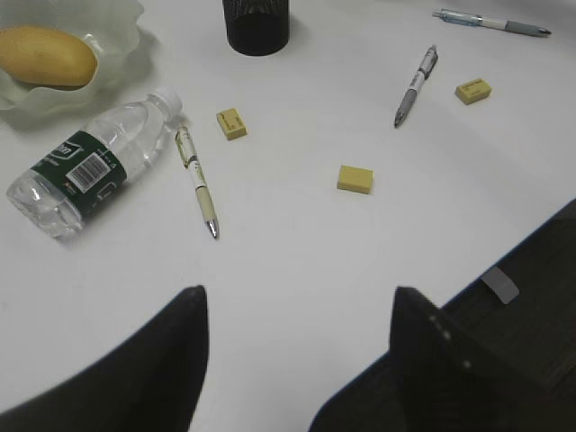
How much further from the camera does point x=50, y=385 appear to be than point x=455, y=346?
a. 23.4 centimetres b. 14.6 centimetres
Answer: a.
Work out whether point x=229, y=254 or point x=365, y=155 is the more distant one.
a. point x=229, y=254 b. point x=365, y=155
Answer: b.
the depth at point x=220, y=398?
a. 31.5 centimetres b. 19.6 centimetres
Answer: a.
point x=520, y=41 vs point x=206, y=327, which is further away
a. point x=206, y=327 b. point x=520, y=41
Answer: b.
